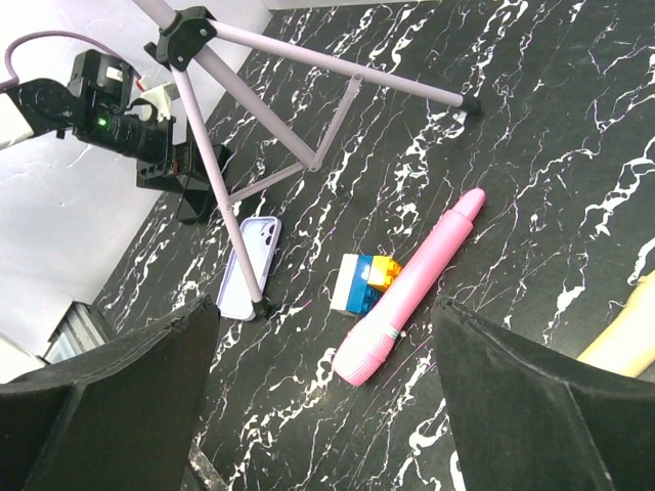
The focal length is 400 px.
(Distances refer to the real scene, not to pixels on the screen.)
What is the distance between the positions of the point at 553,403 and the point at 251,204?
0.594 m

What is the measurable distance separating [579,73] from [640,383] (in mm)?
460

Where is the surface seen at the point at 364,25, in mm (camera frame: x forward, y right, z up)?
(654, 60, 369)

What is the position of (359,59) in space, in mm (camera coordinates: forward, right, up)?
(627, 50, 298)

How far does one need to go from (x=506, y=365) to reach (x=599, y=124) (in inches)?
16.05

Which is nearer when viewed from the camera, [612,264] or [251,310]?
[612,264]

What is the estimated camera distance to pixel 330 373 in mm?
444

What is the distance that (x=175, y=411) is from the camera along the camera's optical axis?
106 mm

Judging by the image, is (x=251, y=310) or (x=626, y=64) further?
(x=251, y=310)

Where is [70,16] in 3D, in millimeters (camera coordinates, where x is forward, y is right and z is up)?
(648, -422, 380)

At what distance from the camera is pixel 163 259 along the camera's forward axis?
70.6 centimetres

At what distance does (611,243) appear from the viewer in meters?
0.344

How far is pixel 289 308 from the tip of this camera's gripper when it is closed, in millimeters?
368

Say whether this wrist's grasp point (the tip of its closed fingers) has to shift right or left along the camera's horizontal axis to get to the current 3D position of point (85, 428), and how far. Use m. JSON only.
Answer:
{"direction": "left", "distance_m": 0.039}

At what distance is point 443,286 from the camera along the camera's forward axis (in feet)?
1.350

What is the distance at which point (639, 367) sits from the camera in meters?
0.280

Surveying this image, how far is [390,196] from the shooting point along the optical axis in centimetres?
49.2

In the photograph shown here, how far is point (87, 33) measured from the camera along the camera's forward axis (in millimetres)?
672

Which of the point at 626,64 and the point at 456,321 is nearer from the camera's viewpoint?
the point at 456,321

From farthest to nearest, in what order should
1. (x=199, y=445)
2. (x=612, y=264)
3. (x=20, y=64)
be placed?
(x=20, y=64)
(x=199, y=445)
(x=612, y=264)

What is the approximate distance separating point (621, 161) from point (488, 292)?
170 millimetres

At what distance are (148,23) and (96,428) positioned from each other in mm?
846

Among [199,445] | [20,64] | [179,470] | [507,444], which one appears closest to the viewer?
[507,444]

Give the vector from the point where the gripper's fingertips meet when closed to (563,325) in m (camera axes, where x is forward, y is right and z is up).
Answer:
(0.192, 0.203, -0.046)

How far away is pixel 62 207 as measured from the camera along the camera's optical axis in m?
0.735

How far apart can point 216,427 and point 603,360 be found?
0.425m

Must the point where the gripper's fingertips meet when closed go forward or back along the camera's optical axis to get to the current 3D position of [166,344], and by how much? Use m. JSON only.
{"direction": "back", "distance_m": 0.050}
